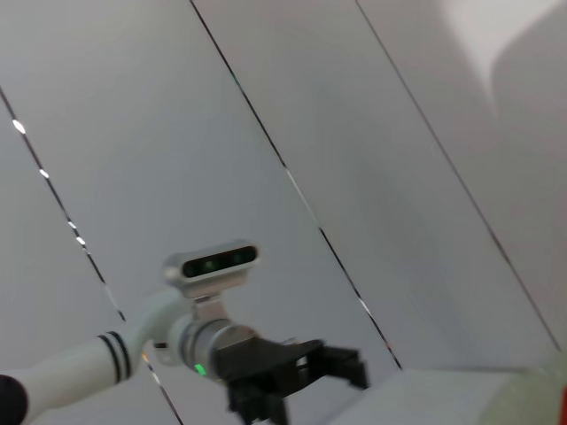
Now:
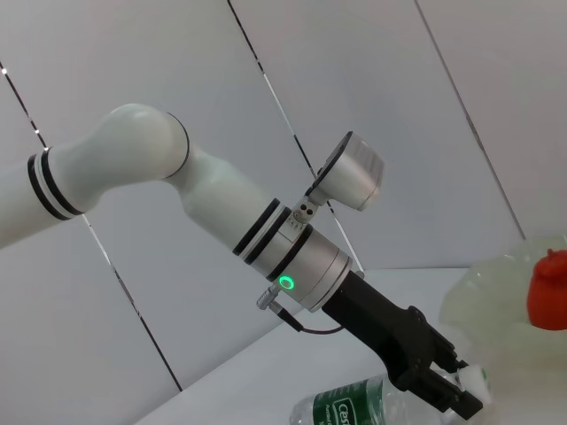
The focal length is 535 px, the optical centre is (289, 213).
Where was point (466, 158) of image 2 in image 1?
[490, 269]
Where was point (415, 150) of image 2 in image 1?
[440, 259]
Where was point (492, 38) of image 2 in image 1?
[501, 164]
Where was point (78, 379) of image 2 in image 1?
out of view
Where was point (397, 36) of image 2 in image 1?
[413, 158]
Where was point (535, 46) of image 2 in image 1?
[543, 173]
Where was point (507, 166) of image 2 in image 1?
[531, 279]
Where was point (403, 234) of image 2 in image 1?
[437, 337]
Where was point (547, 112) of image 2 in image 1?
[563, 232]
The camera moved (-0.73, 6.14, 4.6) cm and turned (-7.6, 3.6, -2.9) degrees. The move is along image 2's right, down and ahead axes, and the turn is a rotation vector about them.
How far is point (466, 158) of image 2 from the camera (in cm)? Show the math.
Same point in image 1: (490, 269)
Lens distortion: small
With the camera's turn undone = (490, 269) rotated by (7.6, -3.6, 2.9) degrees = (450, 206)
Parallax in y = 206 - 158 = 48 px
Pixels from centre = 206 - 213 = -7 px
Depth = (focal length * move down - pixels from centre * move ahead) / parallax = (535 * 6.14 - (-7) * 4.6) / 48 = (3284.9 - (-32.2)) / 48 = 3317.1 / 48 = 69.1 cm
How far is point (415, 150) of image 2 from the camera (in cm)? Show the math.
Same point in image 1: (440, 259)
Lens distortion: small
With the camera's turn undone = (440, 259) rotated by (7.6, -3.6, 2.9) degrees = (403, 194)
Parallax in y = 194 - 150 = 44 px
Pixels from centre = 194 - 213 = -19 px
Depth = (focal length * move down - pixels from centre * move ahead) / parallax = (535 * 6.14 - (-19) * 4.6) / 44 = (3284.9 - (-87.4)) / 44 = 3372.3 / 44 = 76.6 cm
